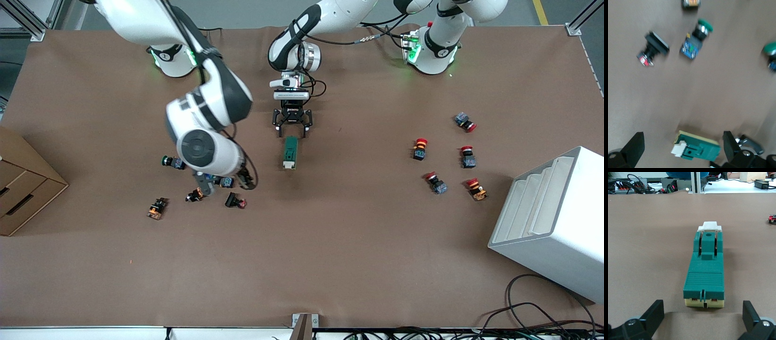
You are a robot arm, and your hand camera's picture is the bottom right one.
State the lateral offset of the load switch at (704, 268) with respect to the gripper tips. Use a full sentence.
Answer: The side-to-side move that centers the gripper on the load switch at (704, 268) is 2 millimeters to the right.
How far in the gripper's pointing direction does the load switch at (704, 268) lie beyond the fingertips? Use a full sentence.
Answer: Along the tool axis, the load switch at (704, 268) sits beyond the tool tip by 5 millimeters.
